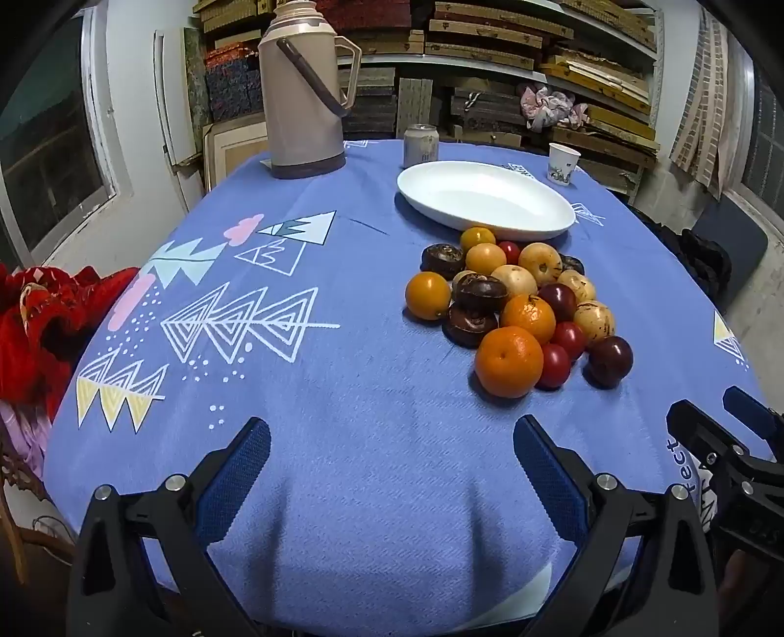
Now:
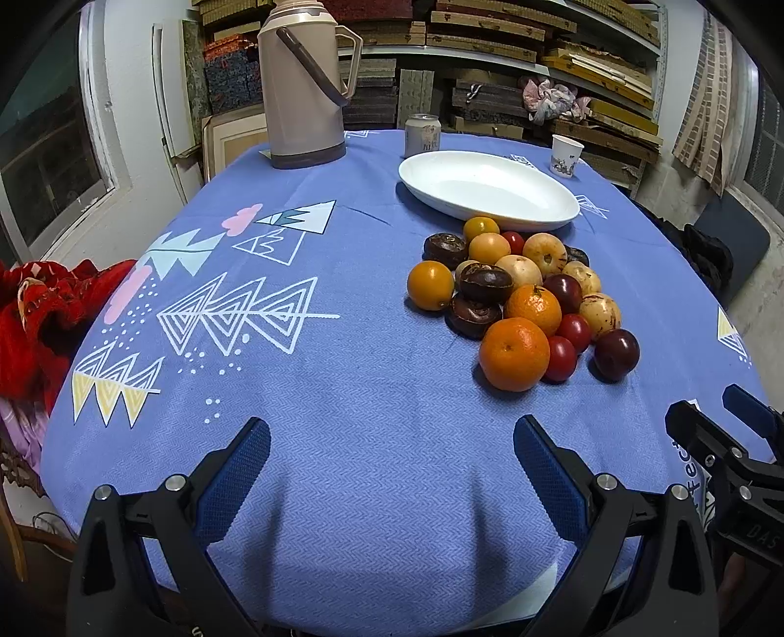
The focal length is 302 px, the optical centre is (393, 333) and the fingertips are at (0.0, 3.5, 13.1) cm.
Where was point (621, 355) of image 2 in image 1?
[614, 361]
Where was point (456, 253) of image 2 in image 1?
[453, 263]
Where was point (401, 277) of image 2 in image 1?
[399, 288]
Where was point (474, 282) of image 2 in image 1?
[470, 293]
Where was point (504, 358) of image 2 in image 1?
[499, 366]
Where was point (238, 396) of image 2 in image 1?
[242, 403]
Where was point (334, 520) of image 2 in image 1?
[335, 522]
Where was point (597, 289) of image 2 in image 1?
[591, 297]
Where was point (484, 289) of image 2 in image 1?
[480, 299]
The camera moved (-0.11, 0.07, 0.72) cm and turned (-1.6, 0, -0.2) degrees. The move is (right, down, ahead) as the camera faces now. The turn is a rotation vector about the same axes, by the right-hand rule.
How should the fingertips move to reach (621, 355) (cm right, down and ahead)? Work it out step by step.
In image 1: (614, 361)
Lens distortion: too large to triangulate
Depth by eye ≈ 17.7 cm
Right of the camera ≈ 16.9 cm
Down from the camera ≈ 1.6 cm
Offset = (right, down, depth) − fingertips = (16.9, 1.6, 17.7) − (0.0, 3.5, 13.1) = (16.9, -1.9, 4.6) cm
Between the fingers? no
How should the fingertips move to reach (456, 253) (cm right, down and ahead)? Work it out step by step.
In image 1: (453, 263)
Lens distortion: small
Corrected for the turn = (453, 263) rotated by (1.6, 0, 0.2) degrees = (454, 254)
Disparity in x = 454 − 456 = -2 px, too small to triangulate
Depth by eye ≈ 26.7 cm
Right of the camera ≈ 5.8 cm
Down from the camera ≈ -7.4 cm
Offset = (right, down, depth) − fingertips = (5.8, -7.4, 26.7) − (0.0, 3.5, 13.1) = (5.8, -10.9, 13.6) cm
Between the fingers? no
